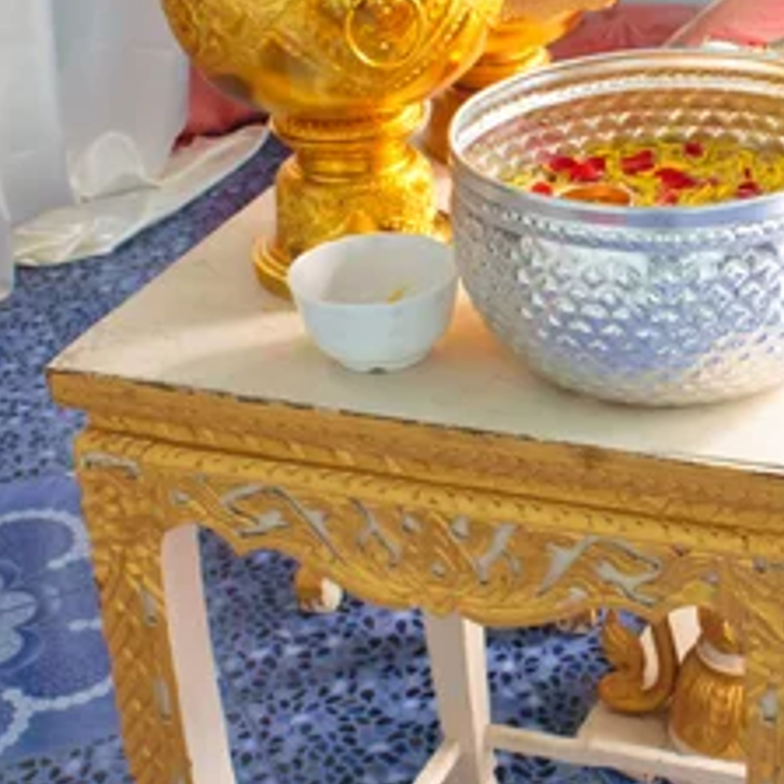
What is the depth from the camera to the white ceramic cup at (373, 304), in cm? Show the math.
Opposite edges: (288, 289), (459, 289)
Physical size across the view ≈ 9.4 cm
Size in pixels = 459 - 288 = 171 px
Focal length ≈ 1830 px
Distance = focal length × physical size / size in pixels = 1830 × 9.4 / 171 = 100.6 cm
